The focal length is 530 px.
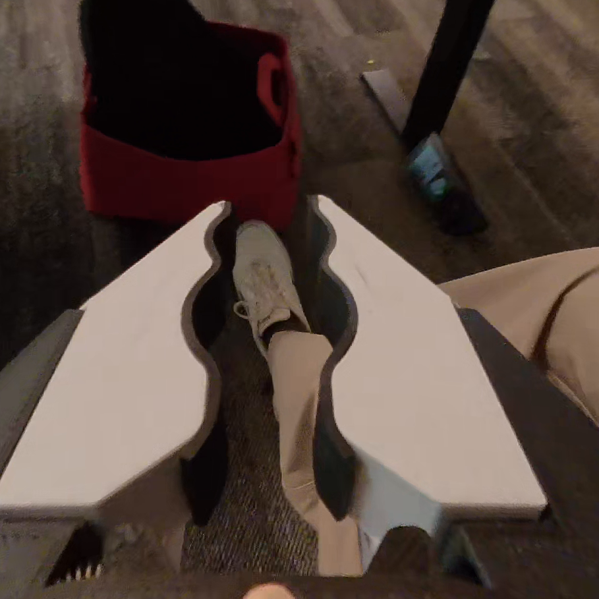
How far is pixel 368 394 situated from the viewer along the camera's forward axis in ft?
0.264

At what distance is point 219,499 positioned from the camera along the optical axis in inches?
32.78

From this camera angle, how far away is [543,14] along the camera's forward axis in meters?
1.706

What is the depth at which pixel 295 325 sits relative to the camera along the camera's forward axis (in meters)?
0.843

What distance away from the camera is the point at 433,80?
1119 mm

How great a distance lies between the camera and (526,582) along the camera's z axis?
0.060 metres

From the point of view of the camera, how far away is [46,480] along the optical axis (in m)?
0.067

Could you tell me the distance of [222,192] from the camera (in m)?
0.962
